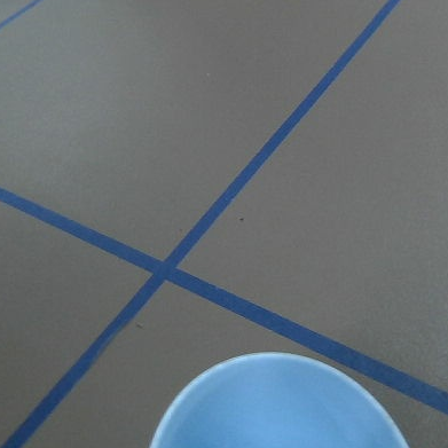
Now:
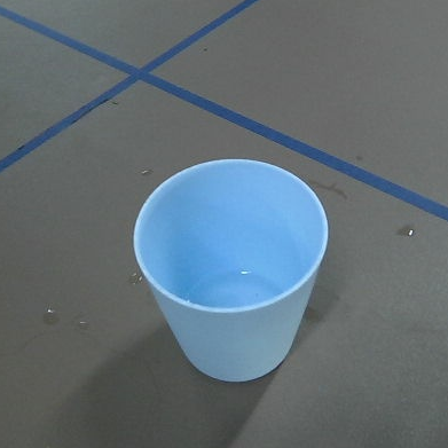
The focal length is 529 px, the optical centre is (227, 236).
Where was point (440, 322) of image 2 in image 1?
out of view
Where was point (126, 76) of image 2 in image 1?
[148, 275]
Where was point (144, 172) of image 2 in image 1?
out of view
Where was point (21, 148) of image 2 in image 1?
[25, 420]
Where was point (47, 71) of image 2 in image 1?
[46, 279]
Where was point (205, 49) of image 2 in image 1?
[241, 219]
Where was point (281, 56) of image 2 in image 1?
[341, 220]
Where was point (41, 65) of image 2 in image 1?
[38, 269]
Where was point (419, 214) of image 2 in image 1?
out of view
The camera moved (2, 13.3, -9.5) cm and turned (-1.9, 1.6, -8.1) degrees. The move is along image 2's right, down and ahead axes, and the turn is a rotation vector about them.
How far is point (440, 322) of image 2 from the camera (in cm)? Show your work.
Same point in image 1: out of view, so can't triangulate
Estimated depth ≈ 26.5 cm
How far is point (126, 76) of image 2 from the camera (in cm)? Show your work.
Same point in image 1: (148, 275)
Lens distortion: small
With the camera's turn undone = (148, 275) rotated by (1.9, -1.6, 8.1) degrees = (130, 245)
Disparity in y = 245 - 76 = 169 px
Pixels from centre = 245 - 236 = 9 px
Depth = (focal length · move down - pixels from centre · move ahead) / disparity = (529 · 13.3 - 9 · (-9.5)) / 169 = (7035.7 - (-85.5)) / 169 = 7121.2 / 169 = 42.1 cm
